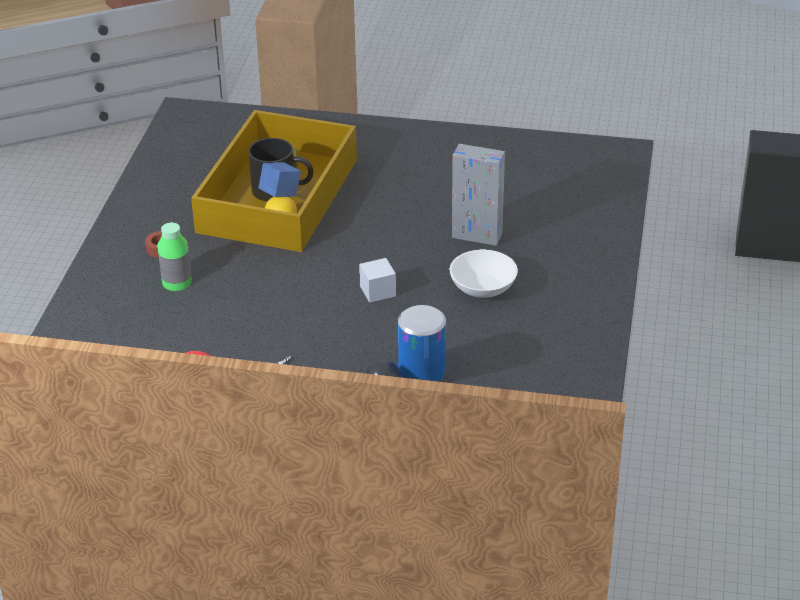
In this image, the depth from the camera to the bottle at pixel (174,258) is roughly two hundred seventy-six centimetres.
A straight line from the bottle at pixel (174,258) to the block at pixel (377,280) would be thirty-four centimetres long.
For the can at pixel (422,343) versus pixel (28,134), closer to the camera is the can at pixel (422,343).
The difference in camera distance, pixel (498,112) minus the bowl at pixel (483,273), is two hundred four centimetres.
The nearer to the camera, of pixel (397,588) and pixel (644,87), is pixel (397,588).
